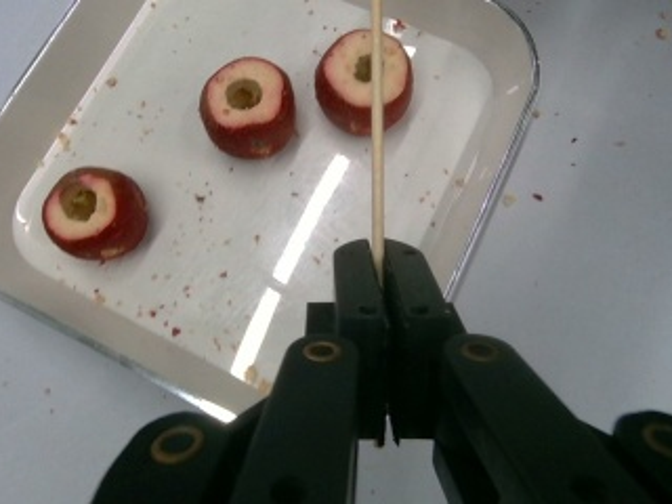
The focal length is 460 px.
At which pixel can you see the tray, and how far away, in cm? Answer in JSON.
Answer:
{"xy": [502, 158], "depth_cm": 13.3}

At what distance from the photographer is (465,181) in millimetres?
149

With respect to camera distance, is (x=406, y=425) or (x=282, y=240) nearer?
(x=406, y=425)

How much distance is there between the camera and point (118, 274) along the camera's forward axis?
145 millimetres

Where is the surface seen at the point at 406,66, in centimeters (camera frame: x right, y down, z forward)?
(2.1, -5.6, 13.7)

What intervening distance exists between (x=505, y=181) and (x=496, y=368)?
0.330ft

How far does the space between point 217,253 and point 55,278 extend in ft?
0.178

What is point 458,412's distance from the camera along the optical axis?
0.210 feet

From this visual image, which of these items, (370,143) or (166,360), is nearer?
(166,360)

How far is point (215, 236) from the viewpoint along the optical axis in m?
0.147

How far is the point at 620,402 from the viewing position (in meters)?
0.135

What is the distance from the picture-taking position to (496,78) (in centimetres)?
15.4

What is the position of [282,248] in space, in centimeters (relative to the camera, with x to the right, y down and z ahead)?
(-1.7, -0.1, 14.5)

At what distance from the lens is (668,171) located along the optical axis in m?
0.150

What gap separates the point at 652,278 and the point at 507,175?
0.179ft

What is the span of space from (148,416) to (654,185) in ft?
0.583

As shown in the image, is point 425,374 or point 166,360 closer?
point 425,374

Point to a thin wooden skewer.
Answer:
(376,103)

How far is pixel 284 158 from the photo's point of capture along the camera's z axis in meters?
0.152
